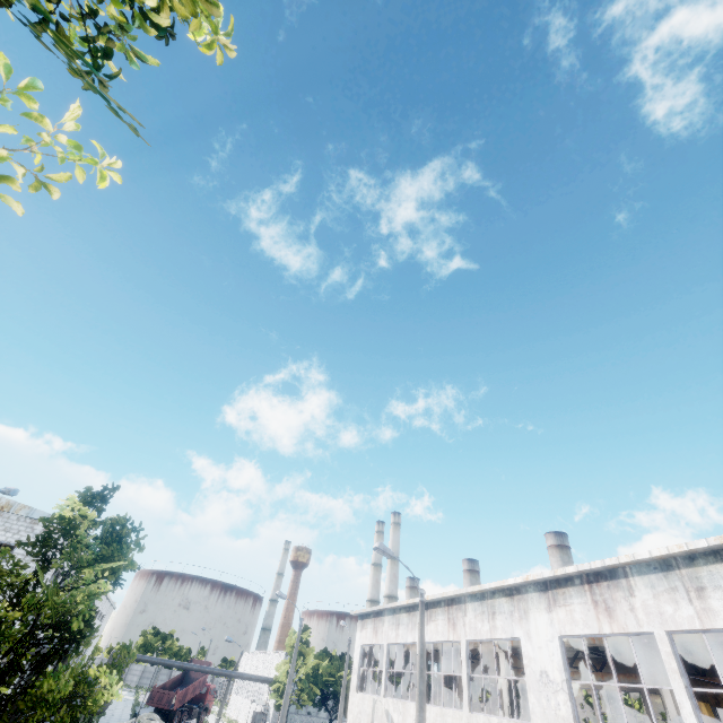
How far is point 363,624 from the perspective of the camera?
27438 mm

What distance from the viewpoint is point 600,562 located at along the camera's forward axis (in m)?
13.2

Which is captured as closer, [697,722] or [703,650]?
[697,722]

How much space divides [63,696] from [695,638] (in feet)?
64.9

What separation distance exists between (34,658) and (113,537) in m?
3.07

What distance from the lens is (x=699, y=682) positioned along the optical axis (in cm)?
1398

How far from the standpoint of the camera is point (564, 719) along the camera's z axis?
12.7 meters

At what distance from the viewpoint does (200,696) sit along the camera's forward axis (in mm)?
45094

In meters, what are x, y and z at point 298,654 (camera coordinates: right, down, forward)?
(-6.65, 31.09, 38.34)

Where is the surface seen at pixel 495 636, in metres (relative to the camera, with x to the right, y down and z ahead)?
(6.12, 12.57, 16.52)

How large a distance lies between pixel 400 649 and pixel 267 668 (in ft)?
103

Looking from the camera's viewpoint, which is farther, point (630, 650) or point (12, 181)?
point (630, 650)

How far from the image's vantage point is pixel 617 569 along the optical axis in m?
13.0

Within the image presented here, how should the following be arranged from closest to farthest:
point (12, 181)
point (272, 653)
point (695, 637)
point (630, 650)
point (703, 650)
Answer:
point (12, 181) → point (695, 637) → point (703, 650) → point (630, 650) → point (272, 653)

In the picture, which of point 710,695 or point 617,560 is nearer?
point 617,560

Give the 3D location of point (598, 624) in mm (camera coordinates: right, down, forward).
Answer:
(8429, 9354, 12875)

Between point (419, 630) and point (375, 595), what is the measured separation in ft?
208

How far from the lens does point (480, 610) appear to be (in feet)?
58.5

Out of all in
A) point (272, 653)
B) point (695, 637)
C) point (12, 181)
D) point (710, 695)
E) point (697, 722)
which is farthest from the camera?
point (272, 653)

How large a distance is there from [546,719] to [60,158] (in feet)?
65.5

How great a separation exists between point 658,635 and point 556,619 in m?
3.80

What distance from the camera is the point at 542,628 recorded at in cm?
1464

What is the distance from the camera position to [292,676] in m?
25.1
